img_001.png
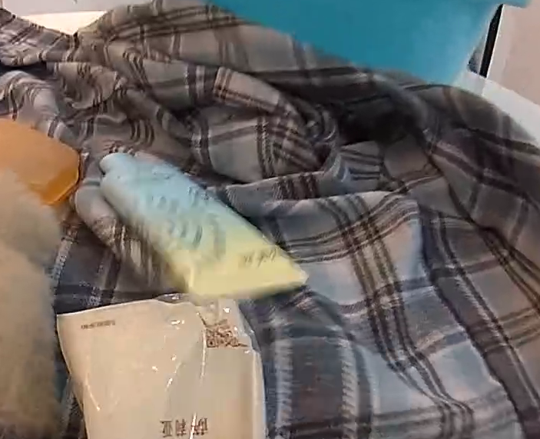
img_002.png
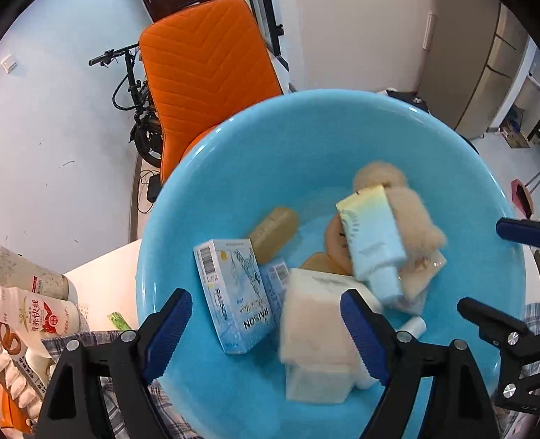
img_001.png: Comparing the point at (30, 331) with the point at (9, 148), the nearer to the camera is the point at (30, 331).
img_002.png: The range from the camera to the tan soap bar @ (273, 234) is 20.4 centimeters.
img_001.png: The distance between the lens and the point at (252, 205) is 19.7 centimeters.
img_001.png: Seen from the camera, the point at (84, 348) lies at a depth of 10.9 centimeters.
